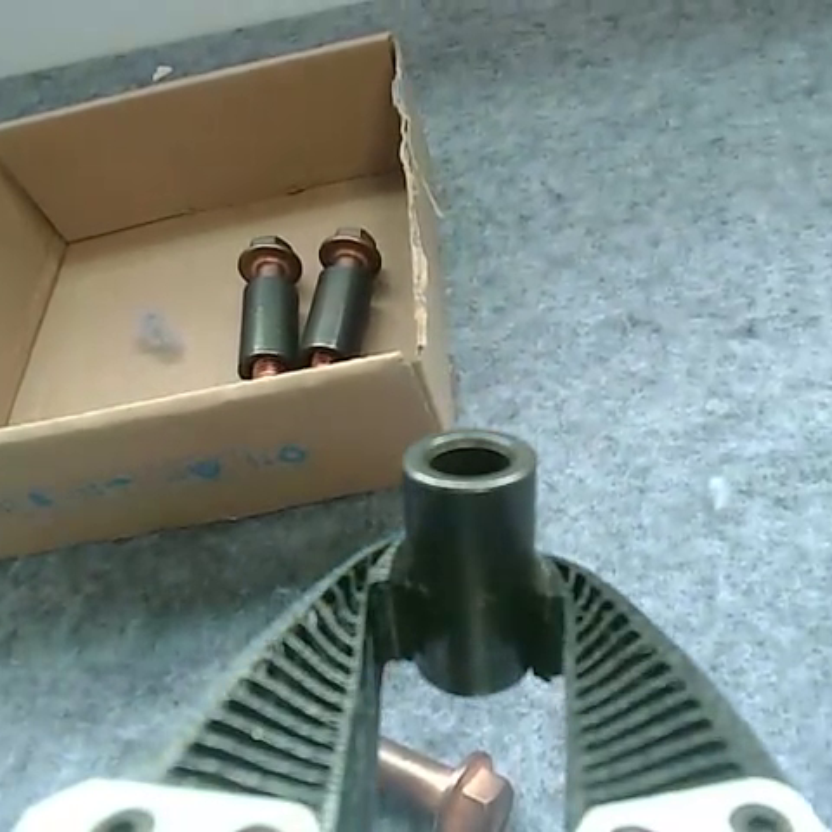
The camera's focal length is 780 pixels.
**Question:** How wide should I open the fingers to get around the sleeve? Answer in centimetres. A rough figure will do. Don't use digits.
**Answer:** two centimetres

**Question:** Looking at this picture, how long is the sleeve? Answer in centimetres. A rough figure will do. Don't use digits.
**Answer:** four centimetres

